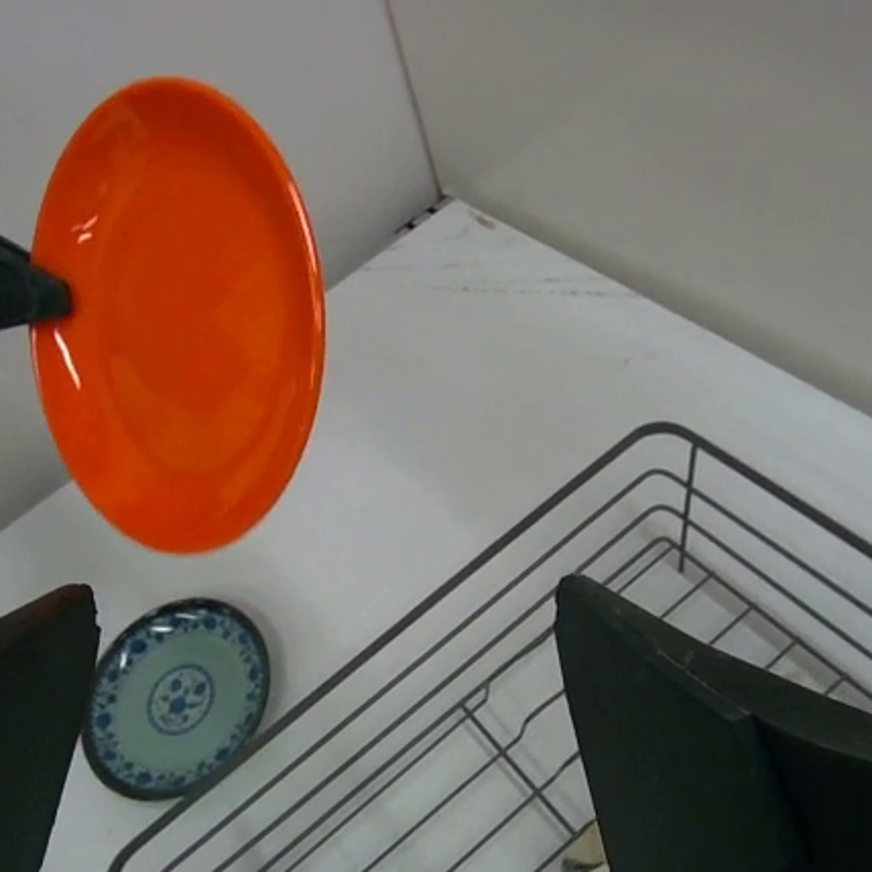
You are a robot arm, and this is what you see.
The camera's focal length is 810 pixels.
Operator: Alignment check: must the orange plate at (179, 377) move left or right in the picture to be in line with the fixed gripper? Format: JSON
Robot: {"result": "right"}
Operator: Which vertical direction in the image is the rack at (387, 832) from the orange plate at (179, 377)? Answer up or down. Format: JSON
Robot: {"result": "down"}
Operator: Is the rack at (387, 832) to the right of the fingers? Format: JSON
Robot: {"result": true}
Operator: Relative to the orange plate at (179, 377), is the rack at (387, 832) closer to or farther from the camera? Format: JSON
Robot: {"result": "farther"}
